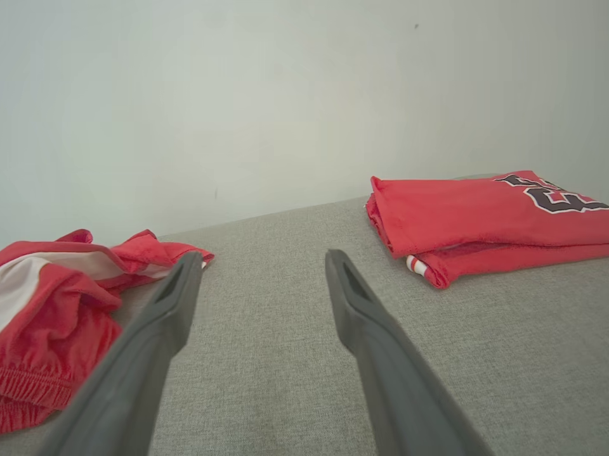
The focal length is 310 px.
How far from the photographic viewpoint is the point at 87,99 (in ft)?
1.707

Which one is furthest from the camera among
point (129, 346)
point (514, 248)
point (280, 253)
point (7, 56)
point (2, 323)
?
point (7, 56)

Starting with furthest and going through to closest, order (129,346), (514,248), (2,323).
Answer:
1. (514,248)
2. (2,323)
3. (129,346)

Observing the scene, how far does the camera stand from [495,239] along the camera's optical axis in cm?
27.0

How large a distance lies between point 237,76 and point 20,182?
1.546 ft

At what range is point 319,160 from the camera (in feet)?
1.962

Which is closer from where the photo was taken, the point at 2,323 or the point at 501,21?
the point at 2,323

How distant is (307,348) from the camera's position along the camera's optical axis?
22.0 cm

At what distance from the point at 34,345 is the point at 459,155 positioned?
0.670 metres

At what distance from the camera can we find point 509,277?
261mm

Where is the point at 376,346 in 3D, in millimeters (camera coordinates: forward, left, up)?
(74, -17, -28)

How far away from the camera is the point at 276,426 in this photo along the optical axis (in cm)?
17.4

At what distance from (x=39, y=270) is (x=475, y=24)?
0.663 m

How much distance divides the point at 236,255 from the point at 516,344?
26.1 centimetres

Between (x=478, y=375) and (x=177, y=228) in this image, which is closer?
(x=478, y=375)

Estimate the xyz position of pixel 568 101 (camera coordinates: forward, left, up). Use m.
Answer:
(0.588, -0.461, 0.222)

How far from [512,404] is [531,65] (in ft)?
1.955

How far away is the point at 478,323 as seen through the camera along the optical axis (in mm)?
225

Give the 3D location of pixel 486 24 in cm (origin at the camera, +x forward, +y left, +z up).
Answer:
(53.2, -28.8, 32.2)

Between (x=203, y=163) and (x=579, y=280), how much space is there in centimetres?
54.4

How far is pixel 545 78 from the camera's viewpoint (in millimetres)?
571

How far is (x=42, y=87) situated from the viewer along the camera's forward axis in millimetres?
506

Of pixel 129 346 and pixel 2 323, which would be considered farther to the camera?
pixel 2 323
